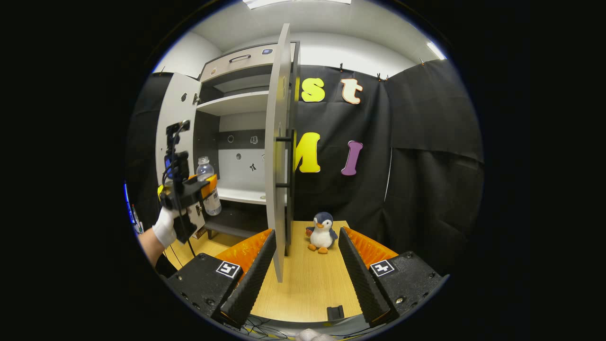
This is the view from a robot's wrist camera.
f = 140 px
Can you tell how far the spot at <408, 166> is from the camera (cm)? Roughly 82.3 cm from the viewpoint.
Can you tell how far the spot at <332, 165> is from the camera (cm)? Roughly 107.8 cm from the viewpoint.
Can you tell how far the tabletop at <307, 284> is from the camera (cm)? Roughly 41.7 cm from the viewpoint.
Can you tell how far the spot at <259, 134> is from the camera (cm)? Roughly 74.4 cm from the viewpoint.
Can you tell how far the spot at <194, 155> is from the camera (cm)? Roughly 55.9 cm from the viewpoint.
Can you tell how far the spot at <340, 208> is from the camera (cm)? Roughly 120.0 cm from the viewpoint.
